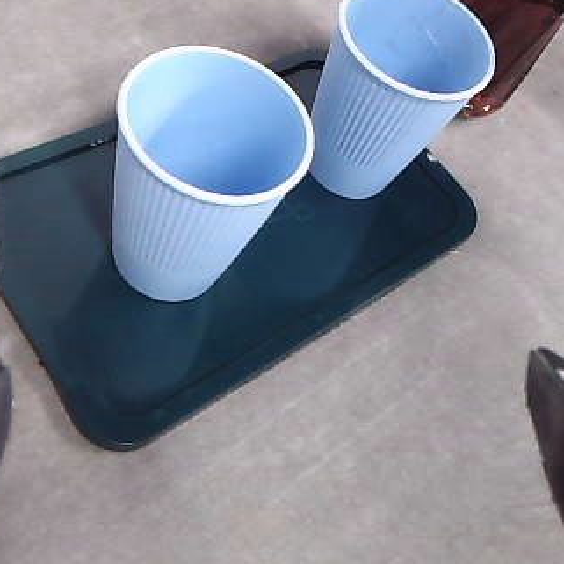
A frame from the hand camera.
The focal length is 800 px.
- Suppose the lens faces south horizontally: is the tray seen at (130, 361) more to the west or east of the image centre?
- East.
- Pushing it toward the image centre, which direction does the tray seen at (130, 361) go: left or right?
- Right.
